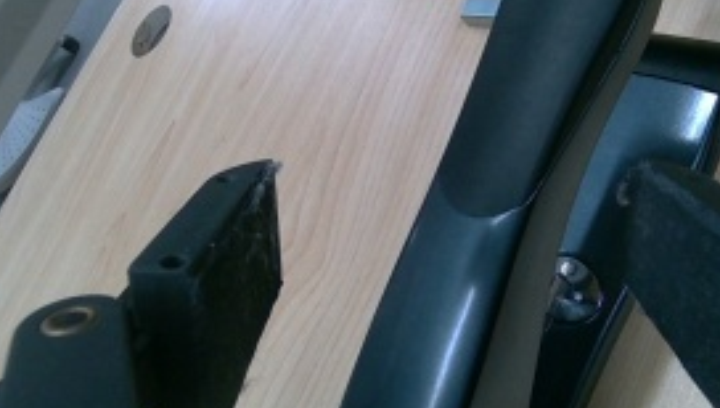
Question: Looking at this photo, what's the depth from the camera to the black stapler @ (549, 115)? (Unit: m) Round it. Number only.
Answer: 0.13

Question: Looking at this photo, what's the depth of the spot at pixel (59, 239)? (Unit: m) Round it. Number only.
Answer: 0.44

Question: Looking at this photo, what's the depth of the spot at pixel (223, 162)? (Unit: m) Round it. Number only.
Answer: 0.36

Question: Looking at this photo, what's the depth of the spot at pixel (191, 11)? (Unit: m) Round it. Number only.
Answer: 0.45

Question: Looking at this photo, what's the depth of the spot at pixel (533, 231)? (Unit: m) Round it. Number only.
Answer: 0.13

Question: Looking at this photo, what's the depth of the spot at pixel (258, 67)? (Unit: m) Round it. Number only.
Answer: 0.37

